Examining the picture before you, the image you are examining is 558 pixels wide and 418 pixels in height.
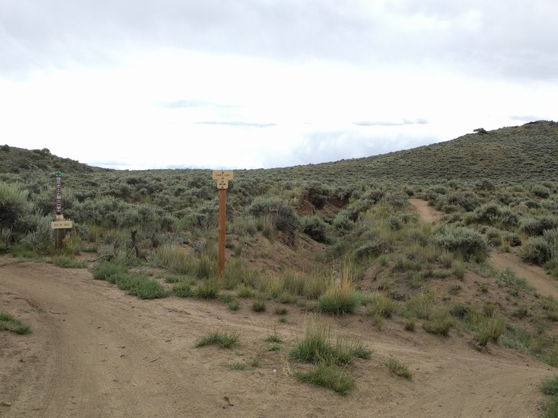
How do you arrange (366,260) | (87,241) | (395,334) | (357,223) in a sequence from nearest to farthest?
(395,334) < (87,241) < (366,260) < (357,223)

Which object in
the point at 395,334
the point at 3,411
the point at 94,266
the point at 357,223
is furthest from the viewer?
the point at 357,223

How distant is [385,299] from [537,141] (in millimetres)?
65703

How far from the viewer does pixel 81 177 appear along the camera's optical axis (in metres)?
32.4

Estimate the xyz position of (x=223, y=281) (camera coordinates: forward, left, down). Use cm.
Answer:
(898, 112, 145)

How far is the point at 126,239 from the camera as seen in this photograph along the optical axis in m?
12.1

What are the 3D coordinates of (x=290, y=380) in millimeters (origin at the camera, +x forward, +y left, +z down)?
(4918, -127, 1895)

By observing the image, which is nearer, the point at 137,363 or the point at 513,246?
the point at 137,363

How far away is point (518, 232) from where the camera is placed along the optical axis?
1661 cm

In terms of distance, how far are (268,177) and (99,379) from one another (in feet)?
120

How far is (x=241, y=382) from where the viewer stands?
480cm

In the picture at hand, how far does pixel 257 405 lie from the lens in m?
4.39

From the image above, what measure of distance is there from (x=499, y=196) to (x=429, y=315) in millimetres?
21917

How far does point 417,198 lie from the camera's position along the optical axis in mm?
27781

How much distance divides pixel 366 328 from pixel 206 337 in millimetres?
2793

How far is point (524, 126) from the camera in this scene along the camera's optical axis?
76188 millimetres

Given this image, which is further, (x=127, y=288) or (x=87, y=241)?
(x=87, y=241)

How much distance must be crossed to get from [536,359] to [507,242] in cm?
882

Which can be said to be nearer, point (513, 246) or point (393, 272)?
point (393, 272)

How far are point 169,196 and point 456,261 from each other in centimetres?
1348

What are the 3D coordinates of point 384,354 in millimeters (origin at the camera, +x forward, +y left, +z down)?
(6145, -1455, 2003)

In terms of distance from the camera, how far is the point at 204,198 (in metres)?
22.1

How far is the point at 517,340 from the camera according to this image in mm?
8438
